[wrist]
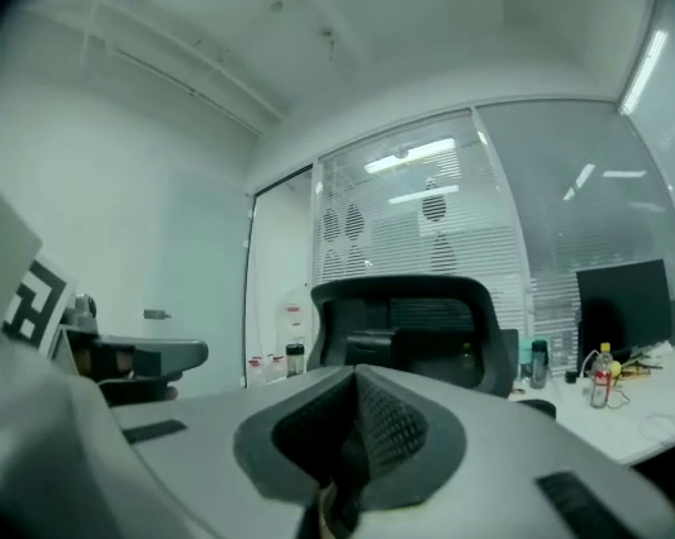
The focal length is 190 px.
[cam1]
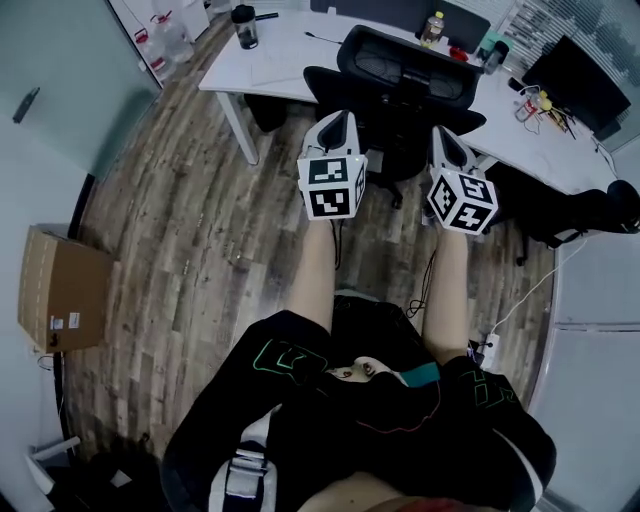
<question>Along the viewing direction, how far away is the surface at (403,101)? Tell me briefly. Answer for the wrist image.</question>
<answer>The depth of the surface at (403,101) is 3.9 feet.</answer>
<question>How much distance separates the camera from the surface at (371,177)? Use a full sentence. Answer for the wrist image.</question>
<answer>The image puts the surface at (371,177) at a depth of 4.2 feet.</answer>
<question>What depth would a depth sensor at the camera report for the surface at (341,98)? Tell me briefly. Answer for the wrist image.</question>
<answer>The depth of the surface at (341,98) is 5.2 feet.</answer>
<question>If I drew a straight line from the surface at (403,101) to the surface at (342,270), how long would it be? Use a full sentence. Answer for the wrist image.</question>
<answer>distance from the surface at (403,101) to the surface at (342,270) is roughly 4.7 feet</answer>
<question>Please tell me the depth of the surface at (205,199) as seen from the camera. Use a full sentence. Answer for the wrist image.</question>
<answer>Measured from the camera, the surface at (205,199) is 5.5 feet away.</answer>
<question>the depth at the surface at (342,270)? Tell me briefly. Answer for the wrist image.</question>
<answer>The depth of the surface at (342,270) is 4.3 feet.</answer>
